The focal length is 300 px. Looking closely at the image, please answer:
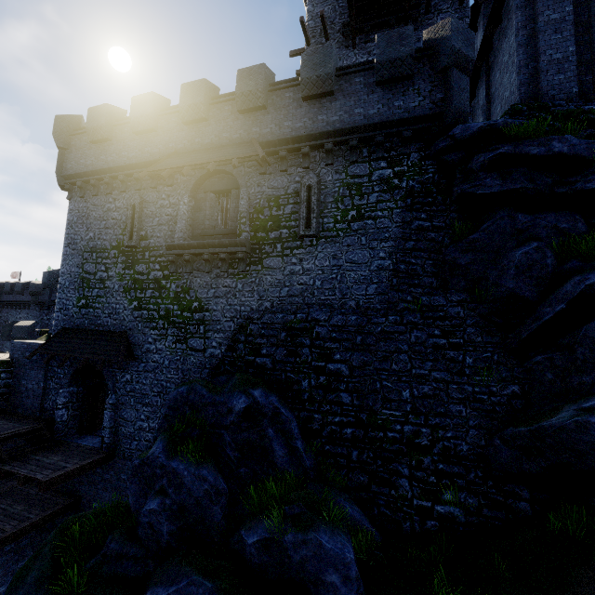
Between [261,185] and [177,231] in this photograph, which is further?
[177,231]

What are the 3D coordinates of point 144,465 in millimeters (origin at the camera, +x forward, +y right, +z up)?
(9391, -4827, -5297)

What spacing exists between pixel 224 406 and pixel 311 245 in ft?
22.5

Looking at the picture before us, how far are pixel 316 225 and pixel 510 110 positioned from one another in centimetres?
753

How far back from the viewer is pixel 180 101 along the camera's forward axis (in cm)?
1402

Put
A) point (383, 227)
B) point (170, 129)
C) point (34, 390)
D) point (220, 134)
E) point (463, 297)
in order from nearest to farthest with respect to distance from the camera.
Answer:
point (463, 297)
point (383, 227)
point (220, 134)
point (170, 129)
point (34, 390)

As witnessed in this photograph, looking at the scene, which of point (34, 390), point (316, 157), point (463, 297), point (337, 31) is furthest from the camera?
point (337, 31)

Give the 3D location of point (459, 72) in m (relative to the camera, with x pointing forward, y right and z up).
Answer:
(10.74, 5.86, 8.14)

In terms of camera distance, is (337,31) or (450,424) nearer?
(450,424)

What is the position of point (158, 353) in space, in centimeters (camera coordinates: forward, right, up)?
(1386, -647, -262)

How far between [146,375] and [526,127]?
1697cm

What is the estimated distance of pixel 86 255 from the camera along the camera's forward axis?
1602cm

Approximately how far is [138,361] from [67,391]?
4.78 metres

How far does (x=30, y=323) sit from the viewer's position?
31.5 m

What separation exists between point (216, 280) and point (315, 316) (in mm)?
5008

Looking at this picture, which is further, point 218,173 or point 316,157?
point 218,173

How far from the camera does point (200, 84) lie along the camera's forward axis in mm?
13781

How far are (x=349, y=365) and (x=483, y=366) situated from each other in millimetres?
4182

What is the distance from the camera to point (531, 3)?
10570 millimetres

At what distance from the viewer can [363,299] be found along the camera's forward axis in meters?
11.3

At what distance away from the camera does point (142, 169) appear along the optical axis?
15047 mm

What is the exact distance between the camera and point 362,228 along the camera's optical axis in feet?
38.1

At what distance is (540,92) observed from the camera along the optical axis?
10.0m
